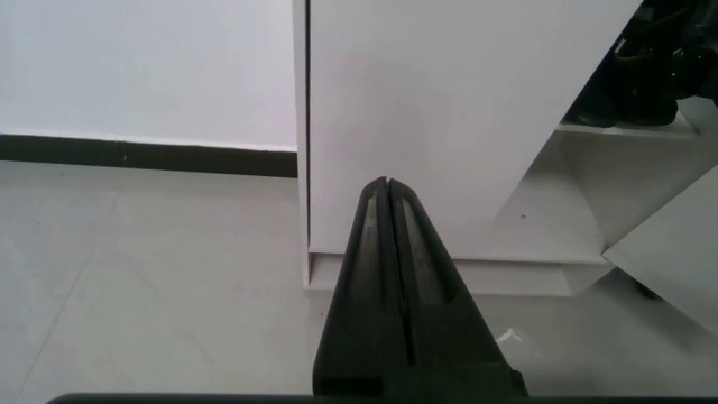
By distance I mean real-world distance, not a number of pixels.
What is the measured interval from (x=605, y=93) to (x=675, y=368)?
0.571 metres

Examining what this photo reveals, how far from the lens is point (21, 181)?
73.6 centimetres

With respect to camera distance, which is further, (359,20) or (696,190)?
(696,190)

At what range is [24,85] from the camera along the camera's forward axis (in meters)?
0.646

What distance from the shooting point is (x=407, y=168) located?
421mm

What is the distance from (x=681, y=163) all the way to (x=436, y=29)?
0.442 m

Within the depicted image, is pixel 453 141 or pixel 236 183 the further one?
pixel 236 183

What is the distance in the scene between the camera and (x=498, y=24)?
11.55 inches

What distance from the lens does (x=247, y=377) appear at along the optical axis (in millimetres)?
580

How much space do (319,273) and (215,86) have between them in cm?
39.0

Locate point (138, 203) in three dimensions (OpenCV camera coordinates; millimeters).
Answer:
(-442, -8, 738)

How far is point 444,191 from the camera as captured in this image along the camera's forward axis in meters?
0.454

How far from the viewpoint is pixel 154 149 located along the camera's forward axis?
2.454 feet

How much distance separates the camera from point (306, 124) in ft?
1.209

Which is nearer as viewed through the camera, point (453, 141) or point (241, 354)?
point (453, 141)

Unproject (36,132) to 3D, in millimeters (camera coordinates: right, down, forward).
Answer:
(-639, -151, 720)

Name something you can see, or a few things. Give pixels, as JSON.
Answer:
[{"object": "slippers", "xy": [642, 70]}]

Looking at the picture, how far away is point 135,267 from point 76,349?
6.01 inches
